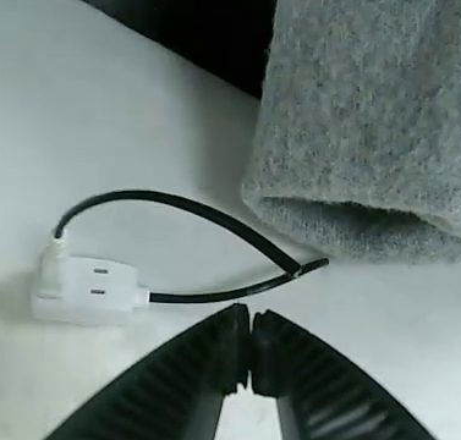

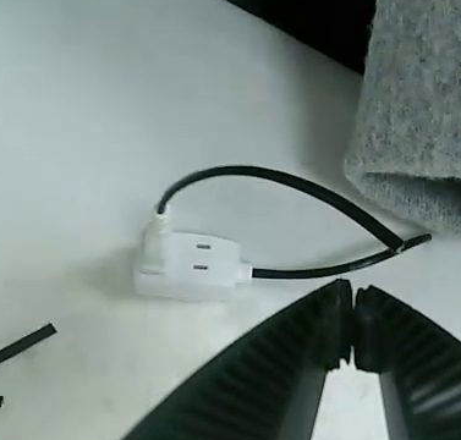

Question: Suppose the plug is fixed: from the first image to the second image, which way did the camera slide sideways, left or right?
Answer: Left.

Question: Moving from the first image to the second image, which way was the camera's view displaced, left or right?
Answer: Left.

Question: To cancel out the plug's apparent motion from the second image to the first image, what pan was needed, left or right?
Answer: Left.

